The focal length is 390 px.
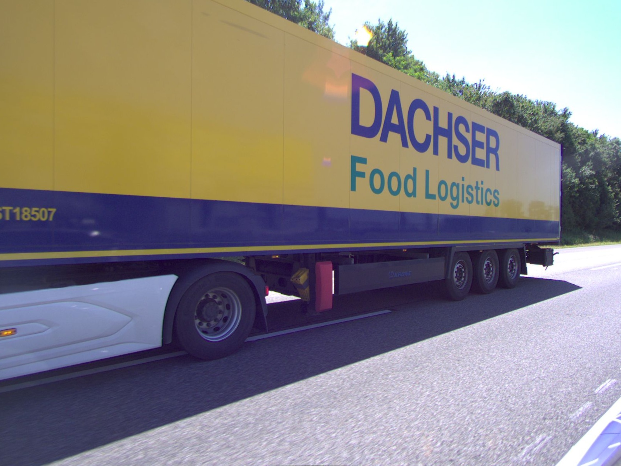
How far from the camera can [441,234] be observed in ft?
23.5

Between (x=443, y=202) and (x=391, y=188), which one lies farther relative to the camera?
(x=443, y=202)

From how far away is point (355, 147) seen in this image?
5.69 metres

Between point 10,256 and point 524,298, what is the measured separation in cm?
857

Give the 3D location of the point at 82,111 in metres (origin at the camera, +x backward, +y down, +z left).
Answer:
(-3.42, -1.04, 2.01)

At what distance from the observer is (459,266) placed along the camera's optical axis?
769 centimetres

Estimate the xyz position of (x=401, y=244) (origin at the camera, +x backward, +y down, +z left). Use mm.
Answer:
(-6412, 179, -1534)

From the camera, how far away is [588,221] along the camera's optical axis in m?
48.5

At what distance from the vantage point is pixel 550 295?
850 centimetres

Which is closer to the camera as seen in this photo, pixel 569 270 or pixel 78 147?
pixel 78 147

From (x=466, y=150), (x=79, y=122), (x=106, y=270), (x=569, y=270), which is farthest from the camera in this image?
(x=569, y=270)

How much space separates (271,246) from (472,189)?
16.9 ft

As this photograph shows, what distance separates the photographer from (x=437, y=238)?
23.4ft

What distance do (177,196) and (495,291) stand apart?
7683 millimetres

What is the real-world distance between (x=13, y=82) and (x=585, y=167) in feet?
193

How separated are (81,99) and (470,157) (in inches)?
275

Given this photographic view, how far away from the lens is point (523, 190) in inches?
380

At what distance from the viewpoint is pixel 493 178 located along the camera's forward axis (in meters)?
8.59

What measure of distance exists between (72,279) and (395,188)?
4.63 metres

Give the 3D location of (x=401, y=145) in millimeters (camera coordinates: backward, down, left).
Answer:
(-6391, -1412, -1515)

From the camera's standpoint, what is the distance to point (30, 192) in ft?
11.8

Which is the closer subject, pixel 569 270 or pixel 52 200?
pixel 52 200

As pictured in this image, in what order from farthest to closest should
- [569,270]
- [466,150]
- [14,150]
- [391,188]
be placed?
[569,270], [466,150], [391,188], [14,150]
